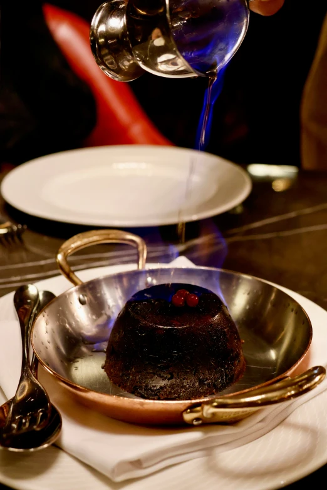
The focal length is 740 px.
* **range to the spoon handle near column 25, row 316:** 47.4 centimeters
